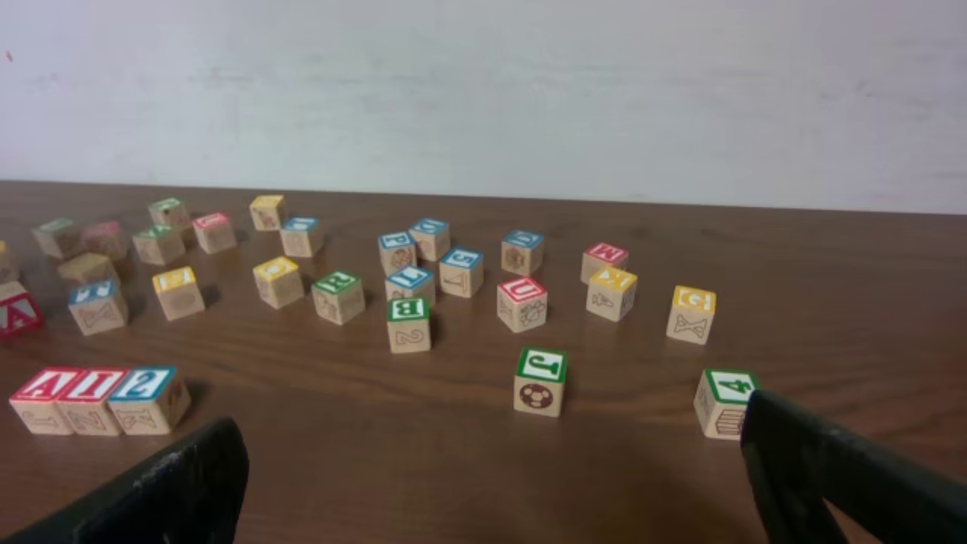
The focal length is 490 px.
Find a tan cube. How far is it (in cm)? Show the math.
Pixel: (277, 272)
Endpoints: (271, 259), (286, 304)
Span in pixels = √((286 − 271)² + (304 − 259)²) = 47 px
True span ≈ 4.1 cm
Depth = focal length × true span / span in pixels = 490 × 4.1 / 47 = 42.7 cm
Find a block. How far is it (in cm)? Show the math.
Pixel: (541, 367)
Endpoints: (535, 412), (544, 350)
Span in pixels = √((544 − 535)² + (412 − 350)²) = 63 px
True span ≈ 4.1 cm
Depth = focal length × true span / span in pixels = 490 × 4.1 / 63 = 31.9 cm
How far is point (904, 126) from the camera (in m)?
0.523
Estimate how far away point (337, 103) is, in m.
0.591
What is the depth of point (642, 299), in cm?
42.7
